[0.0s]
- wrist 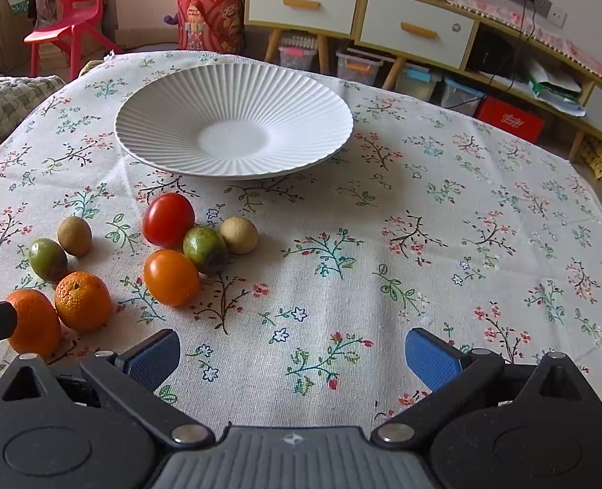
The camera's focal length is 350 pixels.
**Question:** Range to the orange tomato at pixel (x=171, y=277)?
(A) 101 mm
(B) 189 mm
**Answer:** (B)

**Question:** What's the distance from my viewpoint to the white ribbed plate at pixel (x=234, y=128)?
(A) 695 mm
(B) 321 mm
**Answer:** (B)

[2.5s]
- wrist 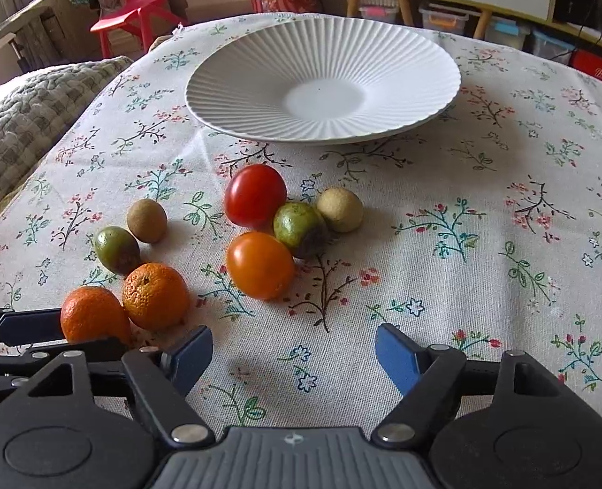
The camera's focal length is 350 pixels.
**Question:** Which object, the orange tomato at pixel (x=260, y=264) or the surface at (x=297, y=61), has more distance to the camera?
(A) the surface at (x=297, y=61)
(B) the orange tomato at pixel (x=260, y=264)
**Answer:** (A)

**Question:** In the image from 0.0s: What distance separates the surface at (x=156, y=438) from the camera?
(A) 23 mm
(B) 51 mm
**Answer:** (B)

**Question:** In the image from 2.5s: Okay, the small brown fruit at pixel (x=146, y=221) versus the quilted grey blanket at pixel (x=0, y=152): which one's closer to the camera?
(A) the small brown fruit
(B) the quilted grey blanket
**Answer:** (A)

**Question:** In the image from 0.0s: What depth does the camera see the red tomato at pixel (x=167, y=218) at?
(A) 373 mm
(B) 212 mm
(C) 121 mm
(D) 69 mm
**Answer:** (B)

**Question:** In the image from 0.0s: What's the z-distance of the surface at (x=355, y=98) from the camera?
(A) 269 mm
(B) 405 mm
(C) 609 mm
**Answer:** (B)

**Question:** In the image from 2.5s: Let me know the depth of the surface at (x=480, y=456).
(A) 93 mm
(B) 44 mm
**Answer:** (B)

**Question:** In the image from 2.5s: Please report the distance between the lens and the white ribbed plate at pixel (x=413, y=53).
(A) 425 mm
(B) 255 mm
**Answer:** (B)

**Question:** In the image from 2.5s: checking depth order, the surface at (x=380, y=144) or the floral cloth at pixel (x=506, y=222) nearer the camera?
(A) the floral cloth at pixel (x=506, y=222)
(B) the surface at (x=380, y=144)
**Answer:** (A)

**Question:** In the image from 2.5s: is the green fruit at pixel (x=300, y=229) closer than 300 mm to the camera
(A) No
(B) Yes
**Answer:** (B)

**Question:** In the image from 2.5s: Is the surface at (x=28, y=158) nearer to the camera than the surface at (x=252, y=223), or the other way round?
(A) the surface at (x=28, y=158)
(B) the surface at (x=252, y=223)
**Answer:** (B)

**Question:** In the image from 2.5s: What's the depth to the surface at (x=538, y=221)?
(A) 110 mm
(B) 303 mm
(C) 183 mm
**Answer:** (C)

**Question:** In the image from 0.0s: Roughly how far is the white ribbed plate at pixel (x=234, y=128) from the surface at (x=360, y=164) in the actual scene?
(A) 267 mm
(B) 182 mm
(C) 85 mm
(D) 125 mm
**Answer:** (D)

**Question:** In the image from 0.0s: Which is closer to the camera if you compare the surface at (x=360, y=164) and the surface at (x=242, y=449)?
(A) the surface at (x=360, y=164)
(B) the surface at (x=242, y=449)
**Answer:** (B)

